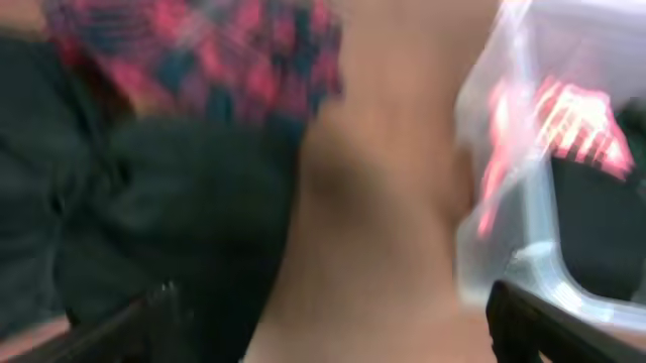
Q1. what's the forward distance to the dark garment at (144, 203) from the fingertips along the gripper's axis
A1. Roughly 5.0 in ahead of the tips.

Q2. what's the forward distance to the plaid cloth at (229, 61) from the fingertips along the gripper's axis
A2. Roughly 9.4 in ahead of the tips.

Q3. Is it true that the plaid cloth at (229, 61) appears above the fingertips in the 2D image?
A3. Yes.

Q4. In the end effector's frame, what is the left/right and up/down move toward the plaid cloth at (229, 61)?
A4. You'd move 3.4 in left and 1.6 in up.

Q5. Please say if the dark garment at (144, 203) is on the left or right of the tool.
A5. Should be left.

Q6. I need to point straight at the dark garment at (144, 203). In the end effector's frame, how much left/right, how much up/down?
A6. Move 4.9 in left and 1.6 in down.

